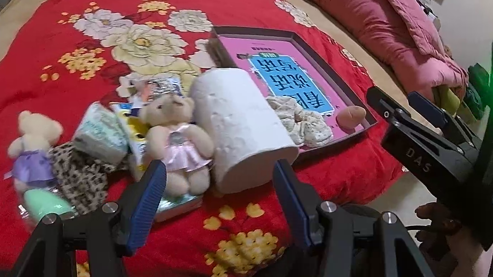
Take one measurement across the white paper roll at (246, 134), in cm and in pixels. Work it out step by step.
Real size ≈ 14.3 cm
Edges: (225, 68), (262, 184)
Size in the image = √((262 - 225)² + (184 - 68)²) = 122 px
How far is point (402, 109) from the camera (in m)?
0.13
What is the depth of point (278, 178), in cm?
10.6
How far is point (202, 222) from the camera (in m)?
0.20
